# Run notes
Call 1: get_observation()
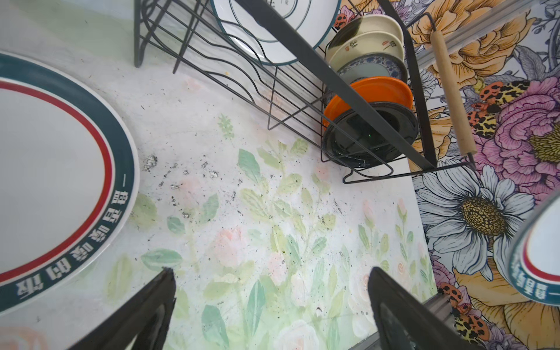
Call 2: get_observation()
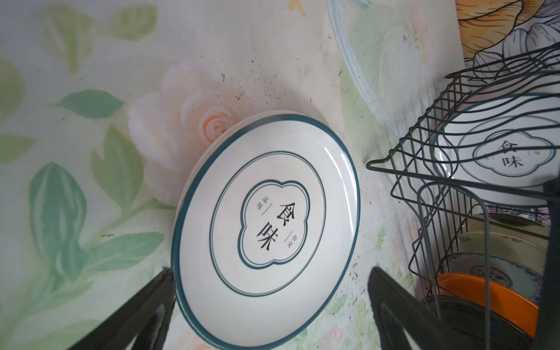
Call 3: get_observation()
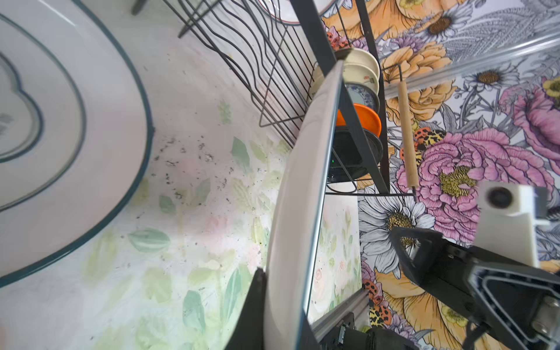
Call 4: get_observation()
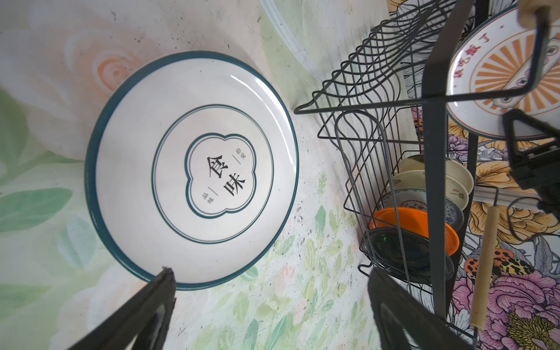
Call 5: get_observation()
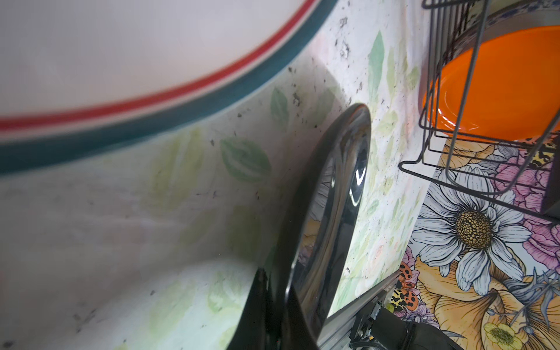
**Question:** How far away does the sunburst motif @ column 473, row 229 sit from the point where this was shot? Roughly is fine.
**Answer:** 59 cm

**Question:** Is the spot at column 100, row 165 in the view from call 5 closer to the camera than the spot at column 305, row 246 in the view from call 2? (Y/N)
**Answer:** Y

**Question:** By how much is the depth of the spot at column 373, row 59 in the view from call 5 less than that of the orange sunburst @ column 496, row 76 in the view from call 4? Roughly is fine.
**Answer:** 12 cm

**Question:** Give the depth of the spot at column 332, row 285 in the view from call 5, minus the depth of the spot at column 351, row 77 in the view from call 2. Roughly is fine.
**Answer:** -4 cm

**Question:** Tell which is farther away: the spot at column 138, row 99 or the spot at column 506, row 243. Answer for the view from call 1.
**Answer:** The spot at column 506, row 243

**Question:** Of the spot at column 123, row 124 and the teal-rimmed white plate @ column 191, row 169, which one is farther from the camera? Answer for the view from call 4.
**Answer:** The teal-rimmed white plate @ column 191, row 169

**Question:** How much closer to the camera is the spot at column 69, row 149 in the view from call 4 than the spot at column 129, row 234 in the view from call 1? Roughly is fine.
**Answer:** 6 cm

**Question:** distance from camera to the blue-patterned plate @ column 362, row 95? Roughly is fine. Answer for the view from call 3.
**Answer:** 39 cm

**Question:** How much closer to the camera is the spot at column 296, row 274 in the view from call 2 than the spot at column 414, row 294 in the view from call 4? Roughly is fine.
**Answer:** 49 cm

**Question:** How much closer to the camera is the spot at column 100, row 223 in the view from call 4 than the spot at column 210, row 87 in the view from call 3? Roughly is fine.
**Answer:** 14 cm

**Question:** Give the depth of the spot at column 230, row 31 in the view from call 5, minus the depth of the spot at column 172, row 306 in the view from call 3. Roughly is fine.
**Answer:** -11 cm

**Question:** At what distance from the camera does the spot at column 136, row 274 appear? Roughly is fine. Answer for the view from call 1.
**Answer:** 18 cm

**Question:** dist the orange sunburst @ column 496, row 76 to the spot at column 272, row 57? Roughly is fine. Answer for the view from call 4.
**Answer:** 33 cm

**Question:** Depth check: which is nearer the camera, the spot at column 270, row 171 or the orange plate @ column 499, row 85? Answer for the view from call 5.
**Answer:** The spot at column 270, row 171

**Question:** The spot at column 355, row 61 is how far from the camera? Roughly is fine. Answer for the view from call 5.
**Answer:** 15 cm

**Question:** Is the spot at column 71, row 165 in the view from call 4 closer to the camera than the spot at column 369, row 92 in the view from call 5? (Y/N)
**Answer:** Y

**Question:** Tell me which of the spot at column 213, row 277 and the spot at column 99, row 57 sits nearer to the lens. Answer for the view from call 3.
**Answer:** The spot at column 99, row 57

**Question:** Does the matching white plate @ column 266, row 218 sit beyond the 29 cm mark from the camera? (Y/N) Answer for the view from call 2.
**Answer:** N

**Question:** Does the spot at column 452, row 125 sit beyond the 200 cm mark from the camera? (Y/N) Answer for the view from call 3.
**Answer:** N

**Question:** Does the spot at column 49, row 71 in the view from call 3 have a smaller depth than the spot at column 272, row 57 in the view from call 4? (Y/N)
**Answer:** Y

